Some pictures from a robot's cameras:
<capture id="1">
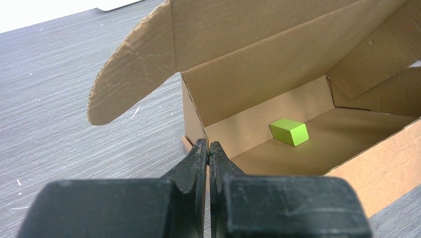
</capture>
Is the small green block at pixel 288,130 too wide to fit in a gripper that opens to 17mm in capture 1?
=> yep
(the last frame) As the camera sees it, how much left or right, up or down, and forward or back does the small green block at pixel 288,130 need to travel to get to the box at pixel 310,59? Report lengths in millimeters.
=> 9mm right, 85mm up and 45mm back
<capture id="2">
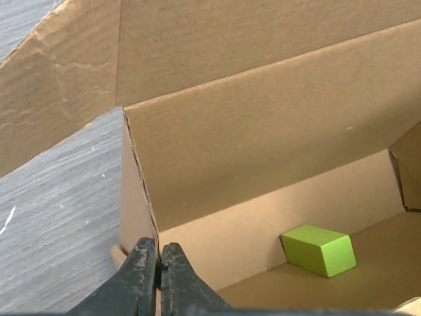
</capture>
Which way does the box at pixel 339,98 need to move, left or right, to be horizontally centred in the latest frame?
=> left
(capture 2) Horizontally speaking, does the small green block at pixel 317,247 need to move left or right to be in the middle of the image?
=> left
